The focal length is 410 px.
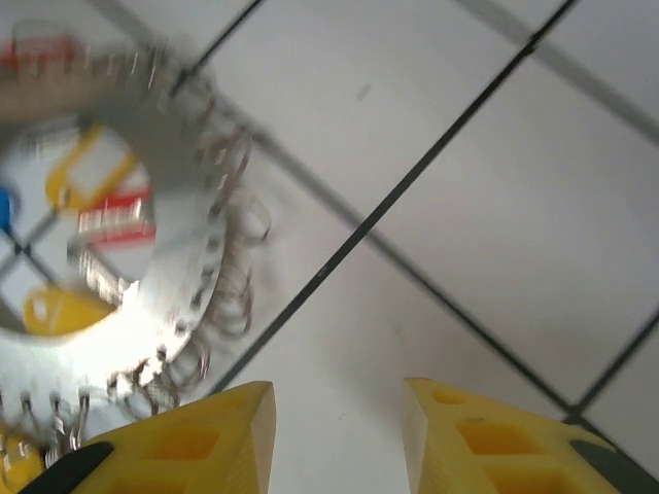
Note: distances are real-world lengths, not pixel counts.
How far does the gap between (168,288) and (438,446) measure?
12.7 centimetres

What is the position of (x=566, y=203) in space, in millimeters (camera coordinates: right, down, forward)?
(89, -18, 152)

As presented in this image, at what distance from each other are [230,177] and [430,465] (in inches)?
5.11

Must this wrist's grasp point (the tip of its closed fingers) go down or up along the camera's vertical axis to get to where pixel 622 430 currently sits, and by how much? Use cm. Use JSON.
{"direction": "down", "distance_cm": 2.8}

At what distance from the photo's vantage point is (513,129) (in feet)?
0.51

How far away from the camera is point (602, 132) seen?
15.4 centimetres

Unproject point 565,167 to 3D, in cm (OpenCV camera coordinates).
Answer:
(9.0, -3.2, 15.3)

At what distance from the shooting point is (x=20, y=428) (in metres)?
0.16

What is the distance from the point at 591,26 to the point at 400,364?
152 millimetres

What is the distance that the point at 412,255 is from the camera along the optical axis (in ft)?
0.51

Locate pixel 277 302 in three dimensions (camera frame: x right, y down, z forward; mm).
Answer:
(-20, 19, 156)

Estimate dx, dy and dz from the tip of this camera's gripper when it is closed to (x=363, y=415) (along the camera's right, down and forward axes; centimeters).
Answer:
(1.1, 2.6, 5.6)

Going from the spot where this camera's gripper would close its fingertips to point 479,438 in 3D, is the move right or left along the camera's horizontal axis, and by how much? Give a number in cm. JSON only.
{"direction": "right", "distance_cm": 2.4}

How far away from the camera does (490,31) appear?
0.16 m

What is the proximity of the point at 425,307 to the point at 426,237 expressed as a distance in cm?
2.6

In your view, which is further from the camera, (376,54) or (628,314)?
(376,54)

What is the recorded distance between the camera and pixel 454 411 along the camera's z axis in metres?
0.07

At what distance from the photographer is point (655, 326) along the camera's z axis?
0.14 m

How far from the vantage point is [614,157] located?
0.15 m

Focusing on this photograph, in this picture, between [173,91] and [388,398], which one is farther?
[173,91]

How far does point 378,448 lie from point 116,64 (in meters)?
0.19

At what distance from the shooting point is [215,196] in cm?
16.4

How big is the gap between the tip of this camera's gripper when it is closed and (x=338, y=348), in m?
0.06

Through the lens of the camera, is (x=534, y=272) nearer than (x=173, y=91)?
Yes

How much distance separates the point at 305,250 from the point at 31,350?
117mm
